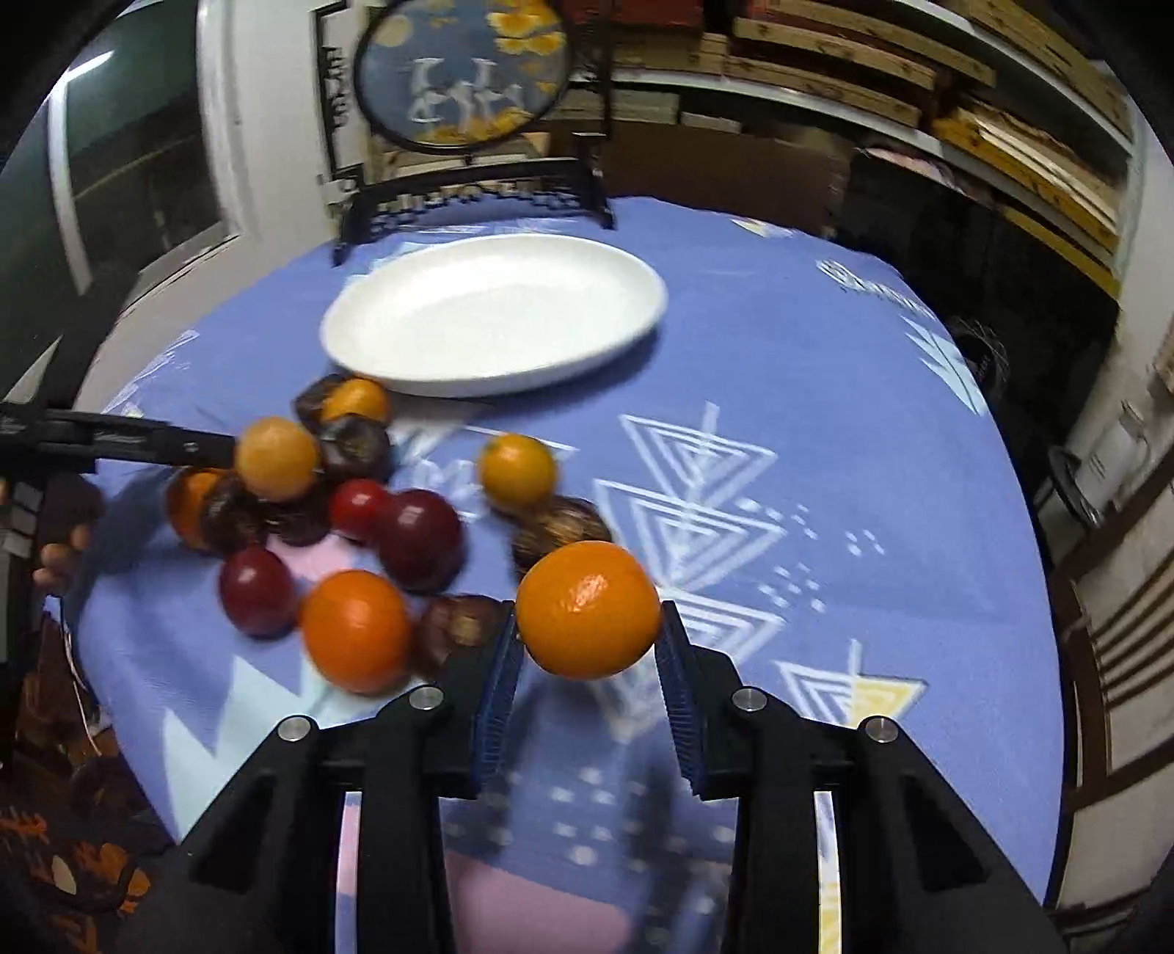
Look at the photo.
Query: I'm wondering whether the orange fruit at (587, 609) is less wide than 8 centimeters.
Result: Yes.
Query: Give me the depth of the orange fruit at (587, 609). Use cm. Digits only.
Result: 9.4
